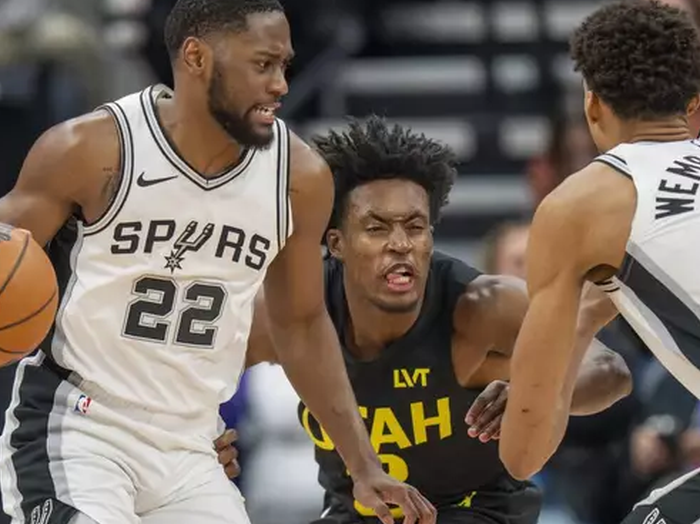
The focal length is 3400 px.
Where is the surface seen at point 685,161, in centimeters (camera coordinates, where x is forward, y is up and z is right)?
(917, 27, 90)

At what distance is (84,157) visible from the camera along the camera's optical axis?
10.00 metres

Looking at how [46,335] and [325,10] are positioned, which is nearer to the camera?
[46,335]

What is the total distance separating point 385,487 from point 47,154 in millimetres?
1518

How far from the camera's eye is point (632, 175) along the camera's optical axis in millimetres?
9087

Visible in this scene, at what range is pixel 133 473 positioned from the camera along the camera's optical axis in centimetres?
1010

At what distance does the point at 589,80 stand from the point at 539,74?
37.7 ft

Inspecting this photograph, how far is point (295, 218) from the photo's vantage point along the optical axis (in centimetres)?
1057

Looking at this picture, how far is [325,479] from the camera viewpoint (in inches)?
464

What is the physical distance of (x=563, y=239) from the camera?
9.12 metres

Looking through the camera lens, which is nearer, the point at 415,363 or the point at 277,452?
the point at 415,363

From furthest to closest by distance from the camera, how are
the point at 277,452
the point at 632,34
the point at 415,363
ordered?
the point at 277,452
the point at 415,363
the point at 632,34

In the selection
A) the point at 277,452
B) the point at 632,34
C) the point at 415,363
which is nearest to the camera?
the point at 632,34

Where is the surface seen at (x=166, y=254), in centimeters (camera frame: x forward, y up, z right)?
(1016, 2, -55)

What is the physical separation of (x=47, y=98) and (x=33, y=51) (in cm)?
182

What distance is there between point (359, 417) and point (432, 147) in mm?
1295

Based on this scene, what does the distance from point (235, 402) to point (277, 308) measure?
265 inches

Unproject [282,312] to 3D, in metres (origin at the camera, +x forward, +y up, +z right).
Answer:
(10.91, -0.16, -0.21)

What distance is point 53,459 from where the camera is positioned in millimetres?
10030

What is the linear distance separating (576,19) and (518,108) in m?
0.74

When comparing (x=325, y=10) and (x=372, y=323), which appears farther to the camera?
(x=325, y=10)

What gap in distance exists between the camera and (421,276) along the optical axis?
1118cm

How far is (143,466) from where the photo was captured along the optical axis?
10.1 meters
